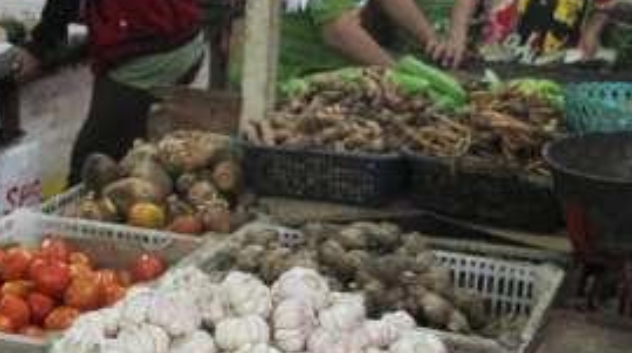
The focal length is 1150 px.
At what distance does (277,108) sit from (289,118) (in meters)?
0.25

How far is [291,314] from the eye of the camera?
2.85 m

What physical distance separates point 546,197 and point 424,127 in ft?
1.84

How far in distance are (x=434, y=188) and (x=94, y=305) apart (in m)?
1.18

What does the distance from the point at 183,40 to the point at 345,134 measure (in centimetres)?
188

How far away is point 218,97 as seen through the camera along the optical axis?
5.01 m

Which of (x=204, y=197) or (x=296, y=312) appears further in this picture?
(x=204, y=197)

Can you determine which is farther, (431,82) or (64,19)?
(64,19)

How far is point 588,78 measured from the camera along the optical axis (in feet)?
17.0

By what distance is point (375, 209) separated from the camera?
12.7ft

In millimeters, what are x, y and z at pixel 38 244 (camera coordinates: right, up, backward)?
(-951, -235, -3989)

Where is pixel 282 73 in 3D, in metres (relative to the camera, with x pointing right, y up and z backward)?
(-0.15, 0.47, -5.35)

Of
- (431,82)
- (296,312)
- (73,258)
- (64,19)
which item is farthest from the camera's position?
(64,19)

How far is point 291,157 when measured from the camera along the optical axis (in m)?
3.92

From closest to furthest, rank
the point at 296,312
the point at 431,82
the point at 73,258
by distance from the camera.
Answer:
the point at 296,312 < the point at 73,258 < the point at 431,82

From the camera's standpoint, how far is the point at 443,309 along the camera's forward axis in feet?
10.2

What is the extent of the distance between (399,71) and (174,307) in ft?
6.67

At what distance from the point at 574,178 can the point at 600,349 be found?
0.48 metres

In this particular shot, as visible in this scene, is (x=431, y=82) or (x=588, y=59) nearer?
(x=431, y=82)

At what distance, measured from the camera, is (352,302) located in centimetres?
296

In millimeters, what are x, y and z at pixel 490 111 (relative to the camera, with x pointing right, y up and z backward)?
(613, 229, -4050)

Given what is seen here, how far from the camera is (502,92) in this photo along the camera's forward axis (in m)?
4.29

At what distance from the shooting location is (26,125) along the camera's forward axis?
6478 millimetres
